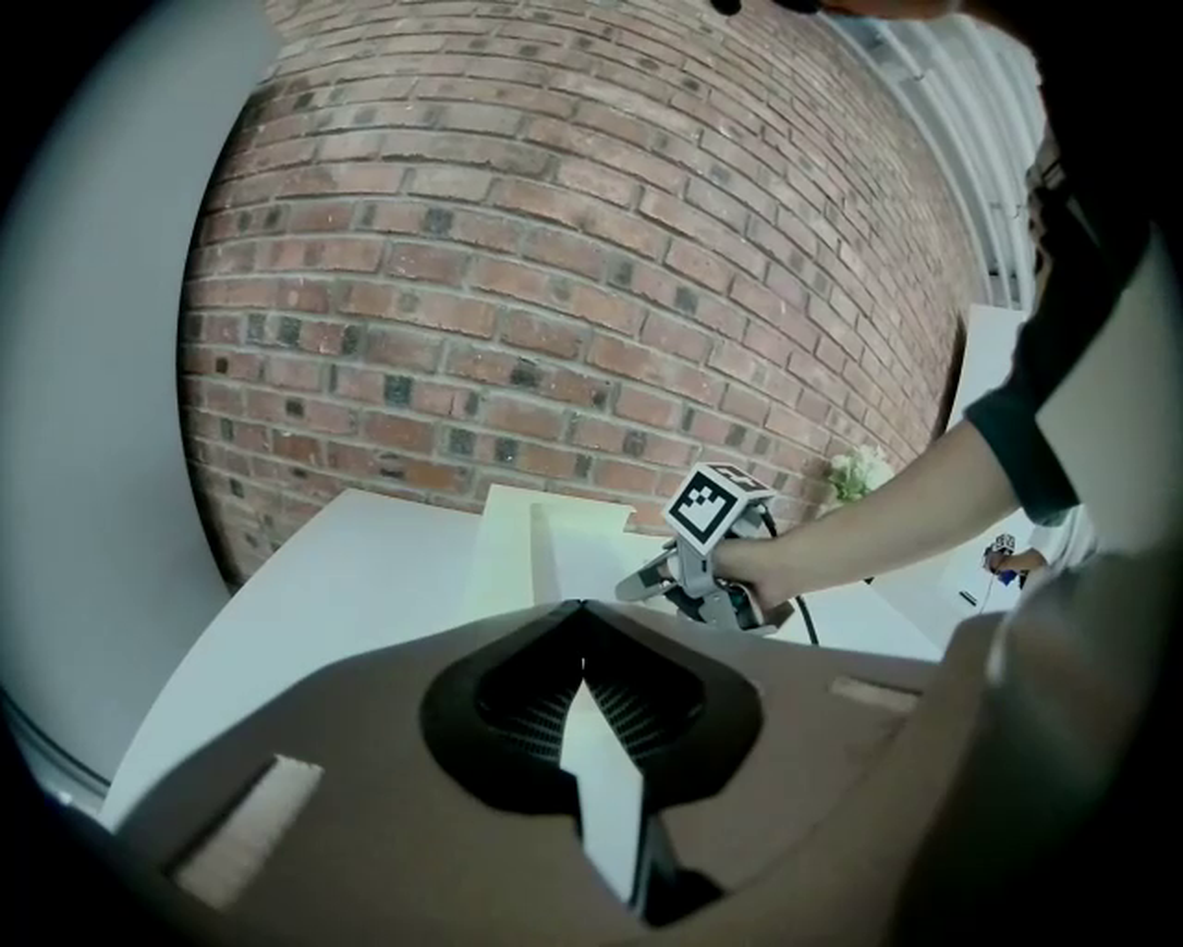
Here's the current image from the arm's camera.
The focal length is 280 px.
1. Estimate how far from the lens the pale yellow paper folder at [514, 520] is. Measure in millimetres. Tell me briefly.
The camera is 359mm from the pale yellow paper folder at [514, 520].
